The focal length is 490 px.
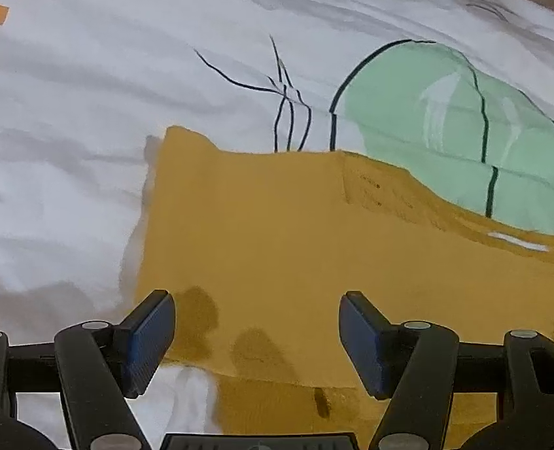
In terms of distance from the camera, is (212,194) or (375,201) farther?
(375,201)

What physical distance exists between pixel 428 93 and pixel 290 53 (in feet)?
0.39

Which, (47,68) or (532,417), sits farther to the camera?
(47,68)

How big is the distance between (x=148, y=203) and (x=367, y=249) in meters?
0.12

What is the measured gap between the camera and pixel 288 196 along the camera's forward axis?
28.3 centimetres

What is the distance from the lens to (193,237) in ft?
0.80

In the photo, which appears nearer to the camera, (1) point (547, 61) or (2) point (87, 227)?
(2) point (87, 227)

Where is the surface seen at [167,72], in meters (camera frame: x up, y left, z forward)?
(0.106, 0.077, 0.323)

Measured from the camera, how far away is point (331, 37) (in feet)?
1.22

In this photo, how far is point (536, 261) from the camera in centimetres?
30.8

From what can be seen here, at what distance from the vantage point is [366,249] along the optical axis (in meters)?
0.28

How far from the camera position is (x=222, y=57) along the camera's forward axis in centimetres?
34.9

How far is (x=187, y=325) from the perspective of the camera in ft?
0.71

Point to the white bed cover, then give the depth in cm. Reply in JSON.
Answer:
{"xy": [107, 69], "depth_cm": 30.8}

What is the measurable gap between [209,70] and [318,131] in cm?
9.1

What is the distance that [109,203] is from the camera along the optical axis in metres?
0.24

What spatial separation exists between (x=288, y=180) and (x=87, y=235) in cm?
12.3

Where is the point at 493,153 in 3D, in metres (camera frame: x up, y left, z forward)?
(0.056, -0.178, 0.369)
